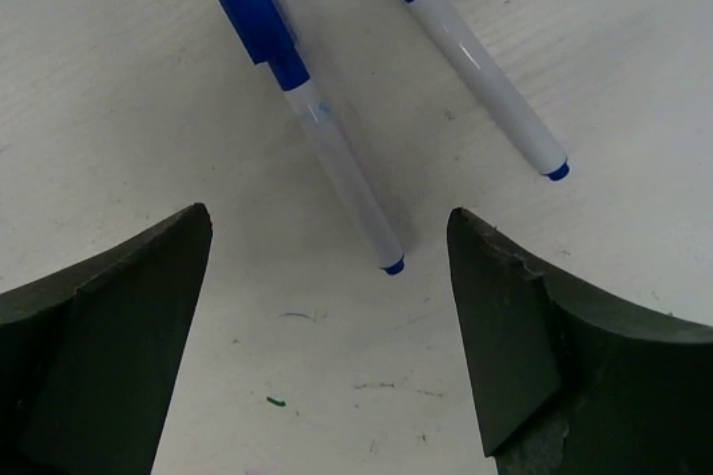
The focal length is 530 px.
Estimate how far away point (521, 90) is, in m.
0.156
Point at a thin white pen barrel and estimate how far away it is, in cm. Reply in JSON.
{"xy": [434, 8], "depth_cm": 14.5}
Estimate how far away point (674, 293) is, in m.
0.188
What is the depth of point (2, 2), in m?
0.145
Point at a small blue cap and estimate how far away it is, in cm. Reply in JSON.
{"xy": [249, 4], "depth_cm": 13.0}
